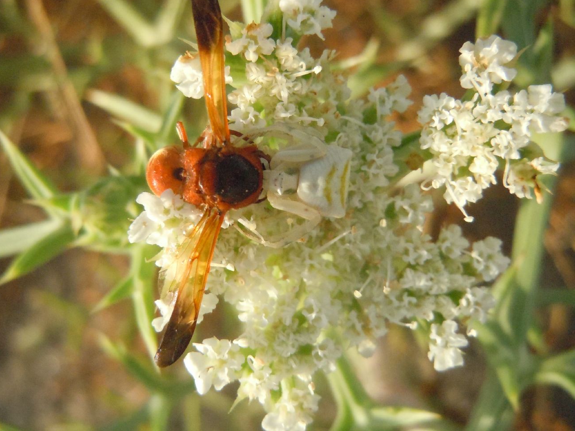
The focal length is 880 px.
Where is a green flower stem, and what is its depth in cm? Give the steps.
Position in the image: (516, 305)
Edge pixels: (491, 428), (552, 134)
Size in the image = sqrt((552 - 491)^2 + (428 - 134)^2) = 300 px
Physical size ≈ 2.7 cm
Distance from the camera = focal length * physical size / size in the image = 880 * 2.7 / 300 = 7.9 cm
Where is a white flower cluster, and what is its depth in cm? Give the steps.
Position in the image: (488, 128)
Edge pixels: (467, 219), (512, 42)
Size in the image = sqrt((512 - 467)^2 + (219 - 42)^2) = 183 px
Physical size ≈ 1.4 cm
Distance from the camera = focal length * physical size / size in the image = 880 * 1.4 / 183 = 6.7 cm
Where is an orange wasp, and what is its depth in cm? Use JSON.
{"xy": [203, 179], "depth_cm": 6.5}
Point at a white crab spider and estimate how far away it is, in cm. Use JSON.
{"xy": [303, 181], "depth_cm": 6.6}
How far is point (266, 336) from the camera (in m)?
0.067
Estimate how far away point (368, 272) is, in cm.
7.0
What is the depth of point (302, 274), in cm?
6.8
